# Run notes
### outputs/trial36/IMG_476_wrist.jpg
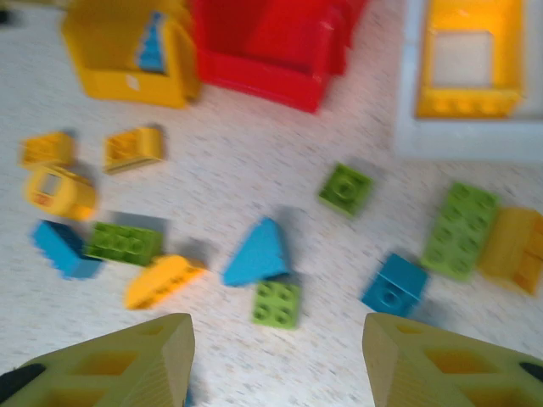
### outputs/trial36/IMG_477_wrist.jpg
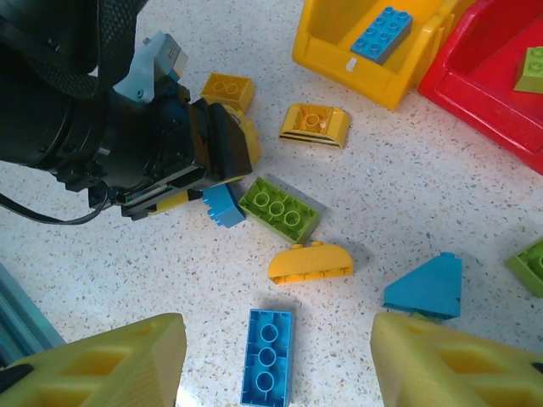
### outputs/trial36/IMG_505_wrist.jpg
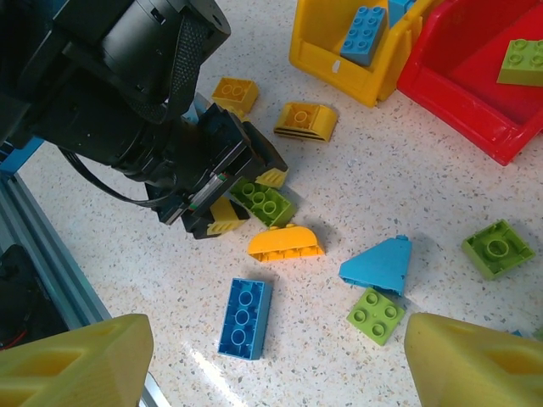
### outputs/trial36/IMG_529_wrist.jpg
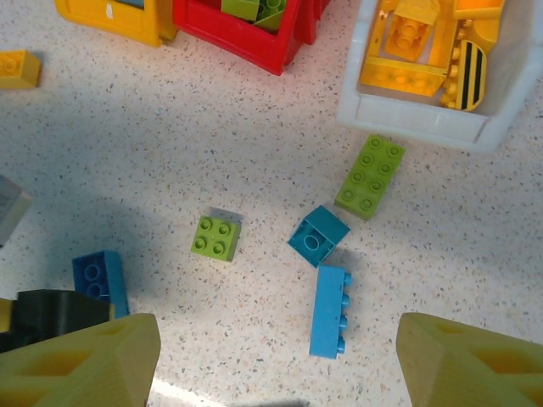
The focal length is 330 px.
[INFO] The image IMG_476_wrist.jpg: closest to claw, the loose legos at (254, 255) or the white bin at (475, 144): loose legos
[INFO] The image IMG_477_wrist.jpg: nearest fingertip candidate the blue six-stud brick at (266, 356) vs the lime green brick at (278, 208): blue six-stud brick
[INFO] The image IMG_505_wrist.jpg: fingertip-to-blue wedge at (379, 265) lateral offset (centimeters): 8 right
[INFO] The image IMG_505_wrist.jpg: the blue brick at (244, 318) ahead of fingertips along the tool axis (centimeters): 15
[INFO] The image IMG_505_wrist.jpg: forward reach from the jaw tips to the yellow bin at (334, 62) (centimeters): 29
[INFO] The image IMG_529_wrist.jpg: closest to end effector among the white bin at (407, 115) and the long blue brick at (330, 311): long blue brick
